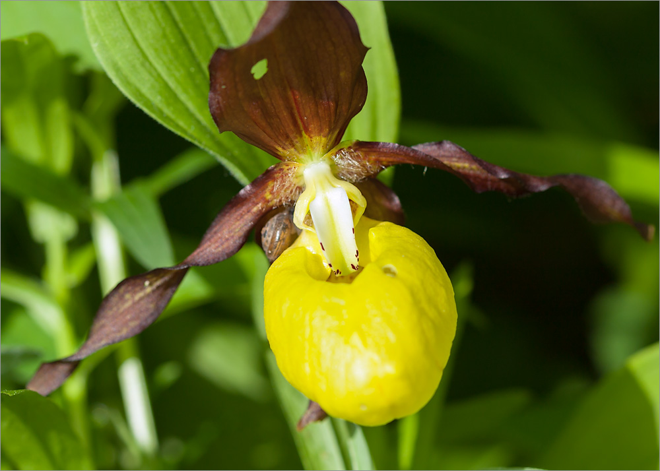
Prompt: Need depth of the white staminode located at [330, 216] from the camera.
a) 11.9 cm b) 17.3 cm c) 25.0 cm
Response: a) 11.9 cm

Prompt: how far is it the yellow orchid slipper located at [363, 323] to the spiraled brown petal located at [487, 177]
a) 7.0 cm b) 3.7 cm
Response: b) 3.7 cm

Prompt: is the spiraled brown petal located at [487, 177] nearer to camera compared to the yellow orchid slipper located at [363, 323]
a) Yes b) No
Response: b) No

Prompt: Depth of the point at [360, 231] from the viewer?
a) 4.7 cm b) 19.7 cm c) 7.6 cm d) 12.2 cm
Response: d) 12.2 cm

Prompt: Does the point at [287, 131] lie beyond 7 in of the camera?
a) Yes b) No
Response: b) No

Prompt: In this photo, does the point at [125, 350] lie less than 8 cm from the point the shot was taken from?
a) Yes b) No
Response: b) No

